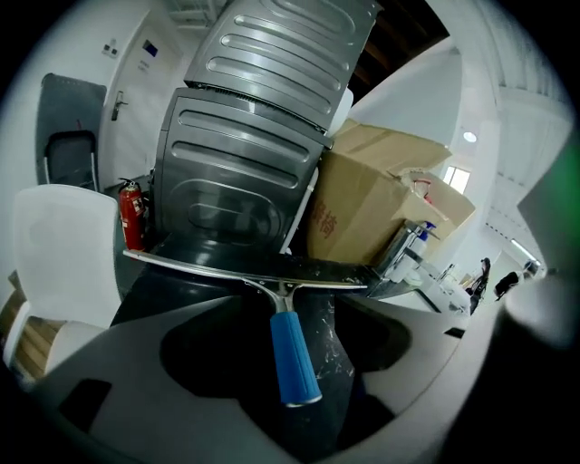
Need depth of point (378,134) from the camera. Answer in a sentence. The distance between the lens and point (378,134) is 424 millimetres.
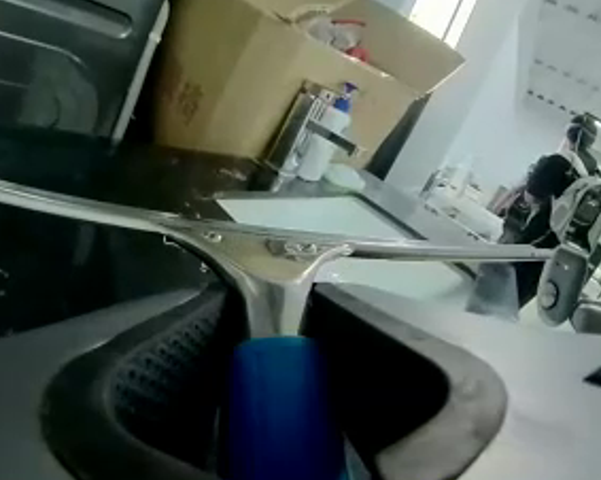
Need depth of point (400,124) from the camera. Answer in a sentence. The distance between the lens and point (400,124) is 1956 millimetres.
